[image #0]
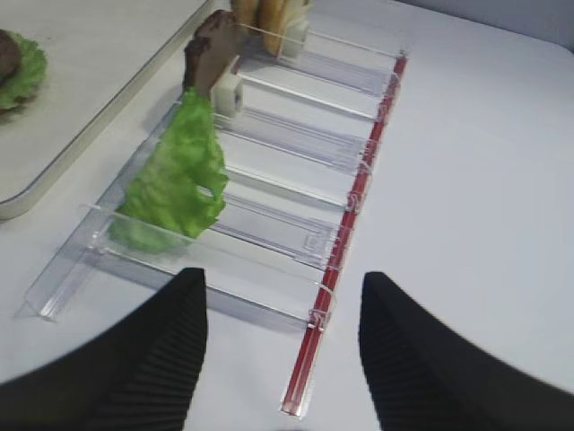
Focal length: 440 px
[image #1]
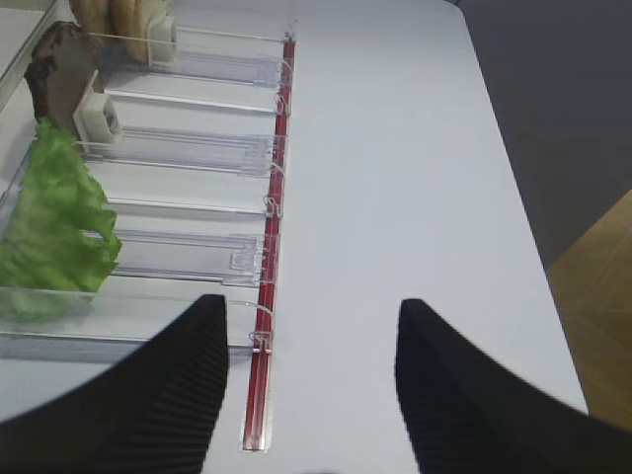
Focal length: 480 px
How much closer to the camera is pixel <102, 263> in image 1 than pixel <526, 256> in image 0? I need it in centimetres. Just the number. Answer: 8.0
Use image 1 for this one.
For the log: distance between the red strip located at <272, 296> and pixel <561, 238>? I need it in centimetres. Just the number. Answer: 78.8
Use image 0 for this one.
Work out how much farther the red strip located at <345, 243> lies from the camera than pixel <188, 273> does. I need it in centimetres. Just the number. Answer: 23.1
